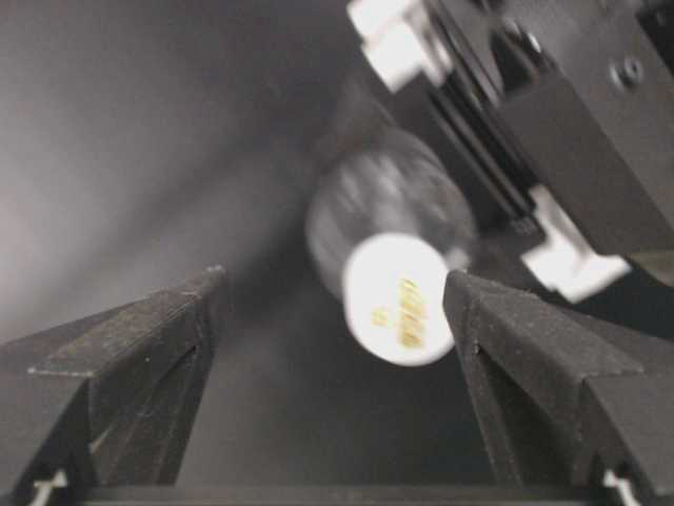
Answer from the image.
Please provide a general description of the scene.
Two dark gripper fingers extend into view from the lower corners, above a plain dark grey surface. Near the centre is a blurry, translucent object with a round white end bearing yellowish markings. Dark mechanical parts with white pieces attached occupy the upper right.
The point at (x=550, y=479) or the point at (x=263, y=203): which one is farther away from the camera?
Looks like the point at (x=263, y=203).
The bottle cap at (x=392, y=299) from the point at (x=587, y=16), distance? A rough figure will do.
Somewhere around 4 inches.
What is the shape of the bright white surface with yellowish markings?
Round, like a disc.
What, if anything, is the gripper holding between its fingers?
The gripper does not appear to be holding anything between its fingers.
